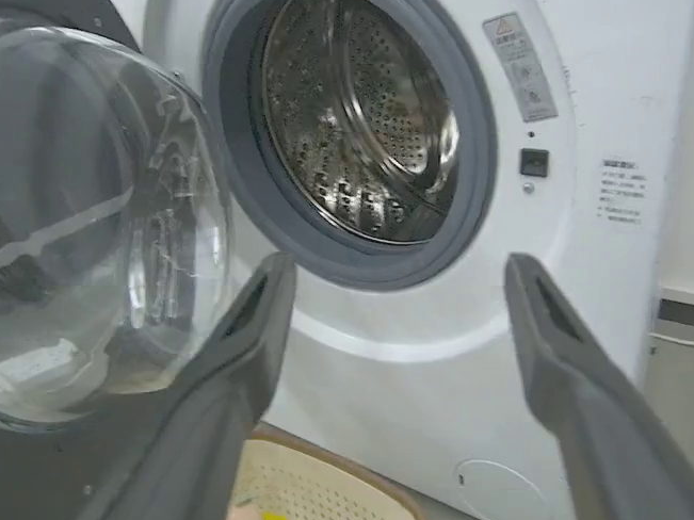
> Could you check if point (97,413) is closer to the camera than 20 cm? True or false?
false
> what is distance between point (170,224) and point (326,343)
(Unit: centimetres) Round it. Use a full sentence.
The vector from point (170,224) to point (326,343) has a length of 27 cm.
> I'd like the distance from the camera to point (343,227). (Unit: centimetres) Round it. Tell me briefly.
Point (343,227) has a depth from the camera of 62 cm.
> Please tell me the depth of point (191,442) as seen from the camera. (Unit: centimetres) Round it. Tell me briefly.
By my estimate, point (191,442) is 7 cm from the camera.
